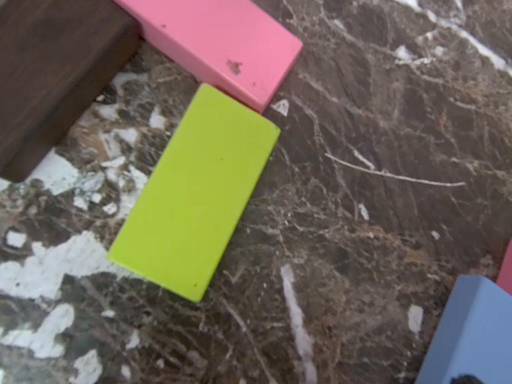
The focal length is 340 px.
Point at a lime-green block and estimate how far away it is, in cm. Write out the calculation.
Location: (182, 220)
Endpoints: (152, 280), (240, 104)
Size in the image = sqrt((240 - 152)^2 + (280 - 104)^2) = 197 px
Real size ≈ 5.9 cm
Depth = focal length * real size / size in the image = 340 * 5.9 / 197 = 10.2 cm
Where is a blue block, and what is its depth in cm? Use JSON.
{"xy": [481, 337], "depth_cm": 12.7}
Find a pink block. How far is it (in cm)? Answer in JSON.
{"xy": [205, 26], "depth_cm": 11.4}
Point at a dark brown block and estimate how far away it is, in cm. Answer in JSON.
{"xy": [27, 72], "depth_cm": 9.8}
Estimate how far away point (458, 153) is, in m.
0.15
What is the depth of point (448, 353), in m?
0.13
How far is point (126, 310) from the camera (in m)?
0.11
